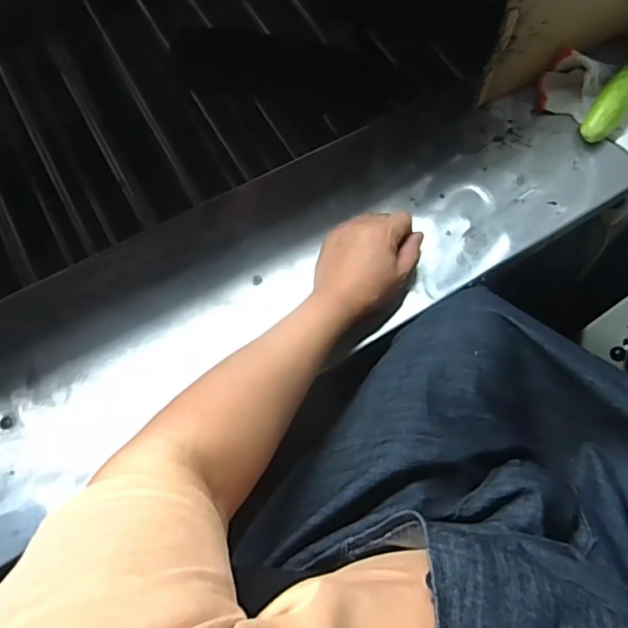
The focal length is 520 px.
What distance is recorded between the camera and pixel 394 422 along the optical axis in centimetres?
45.5

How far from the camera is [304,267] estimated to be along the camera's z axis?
1.836 ft

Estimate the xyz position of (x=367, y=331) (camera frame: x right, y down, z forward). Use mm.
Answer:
(55, 15, 515)

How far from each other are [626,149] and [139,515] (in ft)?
2.006

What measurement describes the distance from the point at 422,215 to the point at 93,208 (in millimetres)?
525

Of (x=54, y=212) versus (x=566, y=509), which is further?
(x=54, y=212)

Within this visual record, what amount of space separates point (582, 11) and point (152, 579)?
0.627 metres

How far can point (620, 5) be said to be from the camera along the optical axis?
0.539 metres

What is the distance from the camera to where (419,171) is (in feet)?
1.863

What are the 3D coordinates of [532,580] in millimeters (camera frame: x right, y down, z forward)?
(114, 137, 272)

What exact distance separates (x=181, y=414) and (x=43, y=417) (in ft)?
0.714

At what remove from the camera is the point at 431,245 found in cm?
55.6

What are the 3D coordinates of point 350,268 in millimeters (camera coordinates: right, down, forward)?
(37, -45, 492)

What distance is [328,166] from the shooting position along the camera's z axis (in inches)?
23.24

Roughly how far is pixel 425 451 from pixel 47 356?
375 millimetres

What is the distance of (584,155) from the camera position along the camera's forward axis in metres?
0.575

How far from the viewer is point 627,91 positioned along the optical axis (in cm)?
54.3

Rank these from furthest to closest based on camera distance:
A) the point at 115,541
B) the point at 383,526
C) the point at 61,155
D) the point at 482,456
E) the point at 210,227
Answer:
the point at 61,155
the point at 210,227
the point at 482,456
the point at 383,526
the point at 115,541

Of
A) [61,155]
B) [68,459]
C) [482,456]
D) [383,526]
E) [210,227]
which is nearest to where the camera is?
[383,526]

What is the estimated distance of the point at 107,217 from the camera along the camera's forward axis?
2.737 ft

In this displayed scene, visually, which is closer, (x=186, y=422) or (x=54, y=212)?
(x=186, y=422)

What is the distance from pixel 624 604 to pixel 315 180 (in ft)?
1.548

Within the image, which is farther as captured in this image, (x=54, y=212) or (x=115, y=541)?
(x=54, y=212)
